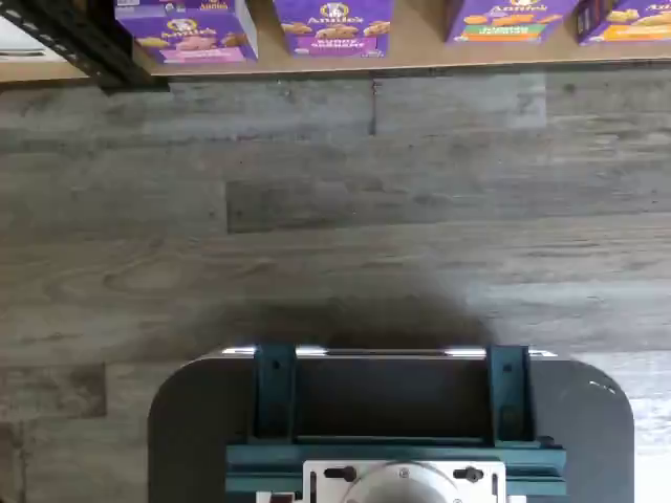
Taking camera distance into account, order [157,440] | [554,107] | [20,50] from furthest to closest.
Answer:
[554,107] > [20,50] > [157,440]

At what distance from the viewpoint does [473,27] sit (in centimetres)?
84.2

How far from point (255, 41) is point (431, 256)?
40.7cm

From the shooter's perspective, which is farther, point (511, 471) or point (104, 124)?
point (104, 124)

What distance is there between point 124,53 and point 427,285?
538 millimetres

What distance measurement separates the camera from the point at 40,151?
100.1 centimetres

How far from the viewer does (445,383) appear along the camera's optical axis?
655mm

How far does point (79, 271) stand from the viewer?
99.7 cm

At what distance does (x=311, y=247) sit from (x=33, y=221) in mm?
440

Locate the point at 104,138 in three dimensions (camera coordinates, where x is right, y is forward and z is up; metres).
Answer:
(-0.377, 0.999, 0.195)

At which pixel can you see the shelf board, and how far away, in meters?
[420,51], 0.915 meters

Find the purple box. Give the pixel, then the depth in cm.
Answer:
[189, 31], 77.3 cm

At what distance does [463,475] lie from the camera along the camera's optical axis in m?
0.561

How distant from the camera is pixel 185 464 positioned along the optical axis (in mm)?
659

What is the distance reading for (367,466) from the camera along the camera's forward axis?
0.561m

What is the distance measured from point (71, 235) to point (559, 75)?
798 millimetres

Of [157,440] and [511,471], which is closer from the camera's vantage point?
[511,471]

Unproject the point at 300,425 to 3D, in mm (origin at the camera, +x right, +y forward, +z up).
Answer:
(-46, 659, -170)

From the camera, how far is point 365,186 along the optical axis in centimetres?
98.5
